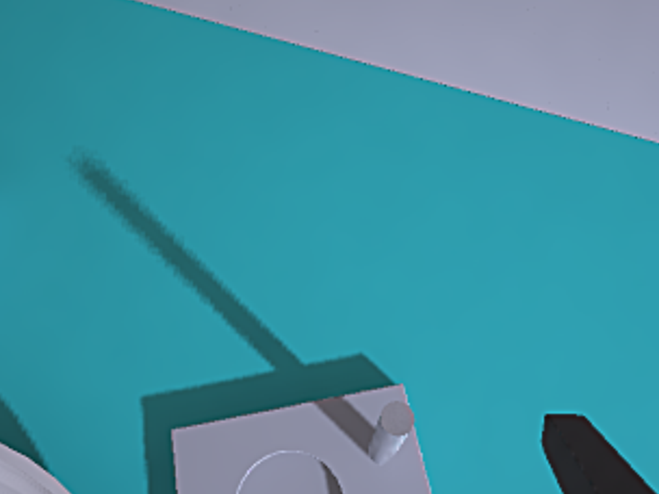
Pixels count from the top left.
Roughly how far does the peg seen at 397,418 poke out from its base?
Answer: Approximately 2.7 inches.
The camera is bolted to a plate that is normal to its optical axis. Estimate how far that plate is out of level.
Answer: Approximately 25°.
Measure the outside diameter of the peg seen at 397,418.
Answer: Approximately 0.4 inches.
